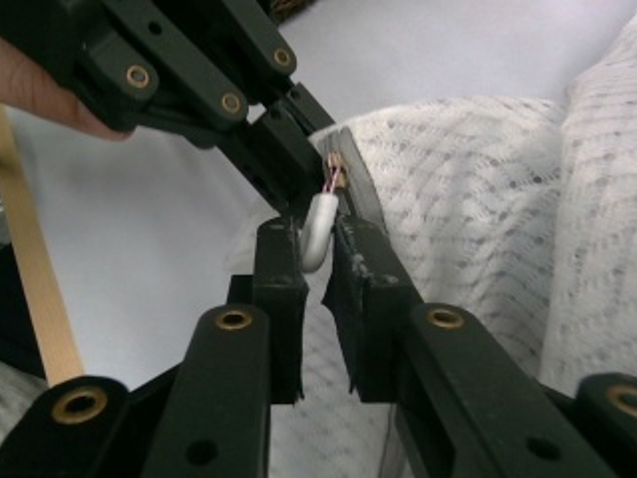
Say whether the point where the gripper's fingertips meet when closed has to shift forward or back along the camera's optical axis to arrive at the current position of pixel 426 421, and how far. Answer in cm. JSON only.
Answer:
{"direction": "back", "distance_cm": 4.9}

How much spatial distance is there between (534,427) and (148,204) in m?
0.20

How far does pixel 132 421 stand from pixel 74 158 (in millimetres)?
235

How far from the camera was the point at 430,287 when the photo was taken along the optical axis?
0.11m

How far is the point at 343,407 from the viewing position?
5.69 inches

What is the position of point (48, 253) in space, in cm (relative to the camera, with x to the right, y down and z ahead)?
(-14.3, 0.8, 21.9)

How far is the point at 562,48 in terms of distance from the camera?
0.19m

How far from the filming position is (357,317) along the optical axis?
7.6 centimetres

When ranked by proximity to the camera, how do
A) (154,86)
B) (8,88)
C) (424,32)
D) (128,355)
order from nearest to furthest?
(154,86) → (8,88) → (128,355) → (424,32)

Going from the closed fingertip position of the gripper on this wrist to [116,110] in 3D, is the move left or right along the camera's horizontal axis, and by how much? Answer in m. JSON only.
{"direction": "left", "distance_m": 0.049}

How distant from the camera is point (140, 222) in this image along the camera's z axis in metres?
0.21

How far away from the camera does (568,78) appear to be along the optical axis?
0.19 meters

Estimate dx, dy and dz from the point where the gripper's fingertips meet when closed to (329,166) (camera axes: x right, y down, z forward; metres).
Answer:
(0.002, -0.027, 0.011)

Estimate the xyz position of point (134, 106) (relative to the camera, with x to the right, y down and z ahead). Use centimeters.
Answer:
(-4.2, -3.0, 9.5)

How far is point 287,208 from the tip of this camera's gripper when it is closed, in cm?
2.8

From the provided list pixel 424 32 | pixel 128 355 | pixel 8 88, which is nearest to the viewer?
pixel 8 88

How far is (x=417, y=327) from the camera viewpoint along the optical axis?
6.7cm

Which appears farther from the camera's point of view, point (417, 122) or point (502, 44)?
point (502, 44)

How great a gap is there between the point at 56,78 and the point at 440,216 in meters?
0.10

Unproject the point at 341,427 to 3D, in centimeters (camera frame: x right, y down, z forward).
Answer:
(0.7, 6.2, 14.4)

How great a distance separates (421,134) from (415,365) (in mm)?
76

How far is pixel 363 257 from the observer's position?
0.08m

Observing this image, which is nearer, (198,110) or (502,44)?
(198,110)

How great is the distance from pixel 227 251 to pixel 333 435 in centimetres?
8.9

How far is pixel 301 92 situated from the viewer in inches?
5.11

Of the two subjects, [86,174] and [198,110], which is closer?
[198,110]
